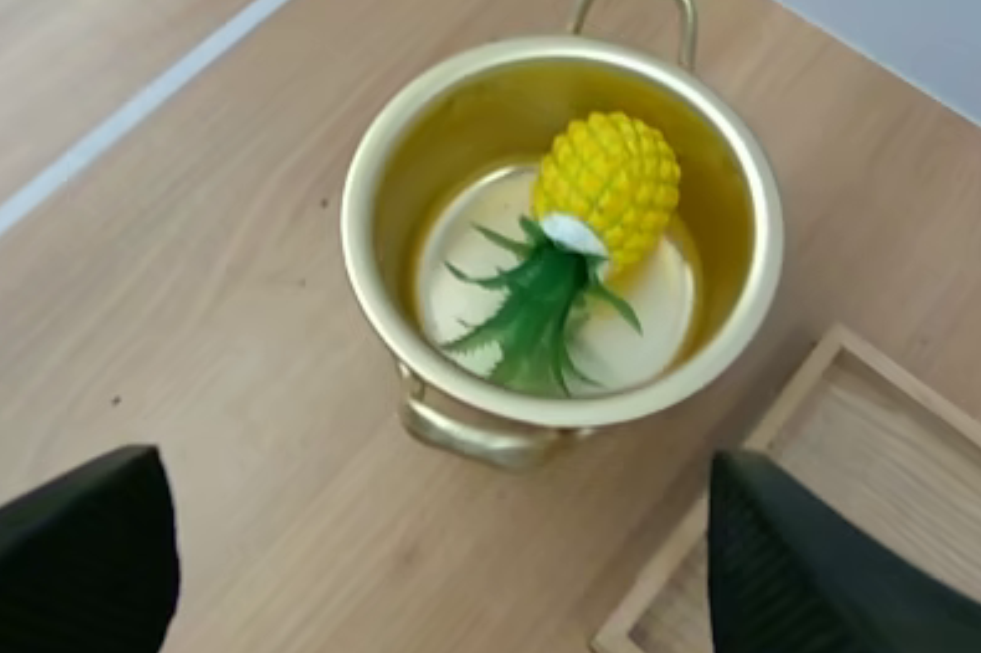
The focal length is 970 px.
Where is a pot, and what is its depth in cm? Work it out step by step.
Pixel: (480, 115)
Edge pixels: (366, 315), (750, 134)
Size in pixels = sqrt((750 - 366)^2 + (315 - 134)^2) = 425 px
Real size: about 16.5 cm
Depth = focal length * real size / size in pixels = 970 * 16.5 / 425 = 37.7 cm
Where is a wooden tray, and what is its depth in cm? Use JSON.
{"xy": [855, 425], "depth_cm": 39.3}
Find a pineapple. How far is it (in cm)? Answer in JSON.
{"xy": [607, 177], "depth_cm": 38.6}
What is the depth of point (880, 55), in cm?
48.9
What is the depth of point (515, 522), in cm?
37.9
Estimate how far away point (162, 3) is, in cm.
49.3
